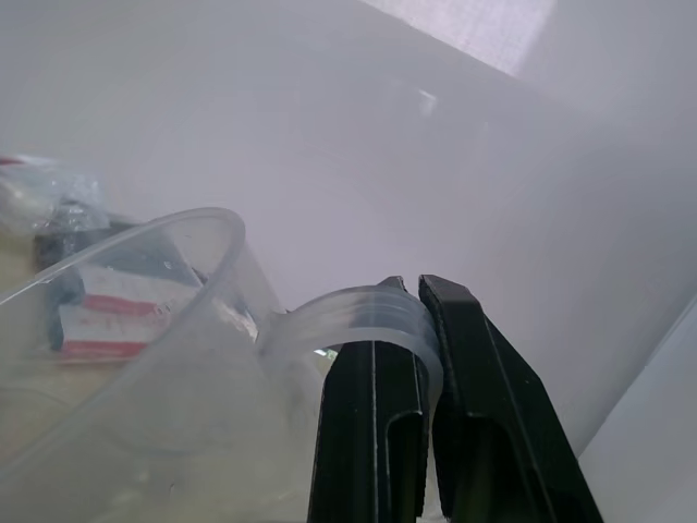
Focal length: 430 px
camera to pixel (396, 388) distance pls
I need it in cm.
Somewhere near 6.2 centimeters.
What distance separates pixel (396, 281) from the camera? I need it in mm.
About 97 millimeters.
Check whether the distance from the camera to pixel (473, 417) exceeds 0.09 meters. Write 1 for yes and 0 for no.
0
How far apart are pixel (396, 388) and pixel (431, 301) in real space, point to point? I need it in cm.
Looks like 2.1 centimeters.
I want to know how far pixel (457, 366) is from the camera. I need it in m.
0.064 meters from the camera.
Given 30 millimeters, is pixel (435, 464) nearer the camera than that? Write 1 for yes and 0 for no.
0
